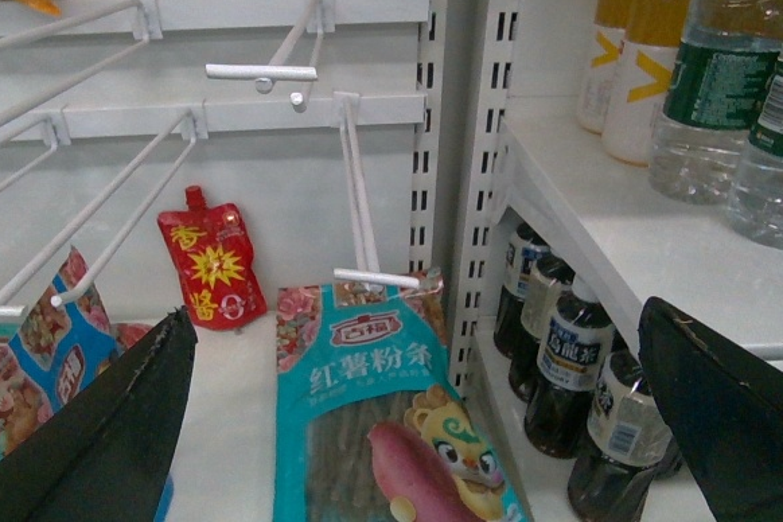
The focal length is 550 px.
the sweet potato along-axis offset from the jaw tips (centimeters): 23
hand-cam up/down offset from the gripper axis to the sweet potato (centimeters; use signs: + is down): 32
